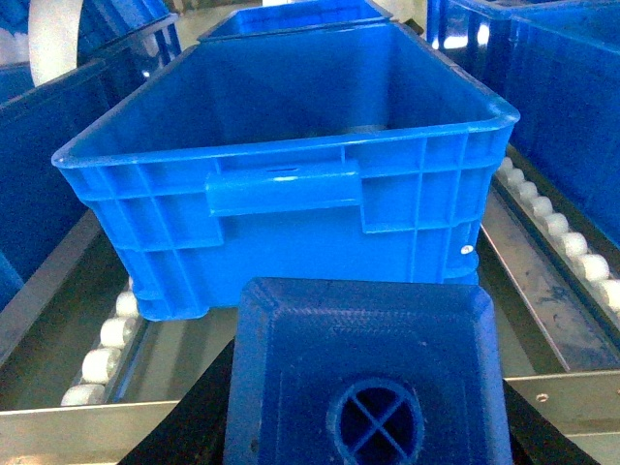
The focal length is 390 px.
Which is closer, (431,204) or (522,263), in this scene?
(431,204)

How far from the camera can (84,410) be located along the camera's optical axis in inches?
10.94

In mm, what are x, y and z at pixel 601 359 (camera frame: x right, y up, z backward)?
(195, -82, -268)

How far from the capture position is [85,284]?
423mm

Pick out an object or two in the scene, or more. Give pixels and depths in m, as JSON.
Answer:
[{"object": "blue container", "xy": [291, 184], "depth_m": 0.252}]

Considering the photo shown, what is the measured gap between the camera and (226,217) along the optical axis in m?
0.29

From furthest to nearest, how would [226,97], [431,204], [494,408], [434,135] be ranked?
[226,97] → [431,204] → [434,135] → [494,408]

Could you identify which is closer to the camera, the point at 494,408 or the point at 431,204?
the point at 494,408

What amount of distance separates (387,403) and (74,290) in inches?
17.38

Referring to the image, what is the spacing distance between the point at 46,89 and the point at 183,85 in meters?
0.16

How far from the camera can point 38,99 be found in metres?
0.45

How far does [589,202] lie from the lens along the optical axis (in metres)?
0.42

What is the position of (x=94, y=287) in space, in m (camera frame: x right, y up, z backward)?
(-0.246, -0.050, -0.428)

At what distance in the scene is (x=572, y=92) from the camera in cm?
43.3

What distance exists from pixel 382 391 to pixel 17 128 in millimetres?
515

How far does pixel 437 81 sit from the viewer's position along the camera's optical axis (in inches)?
15.37

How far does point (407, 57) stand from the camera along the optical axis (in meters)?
0.50

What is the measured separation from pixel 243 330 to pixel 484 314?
40 mm
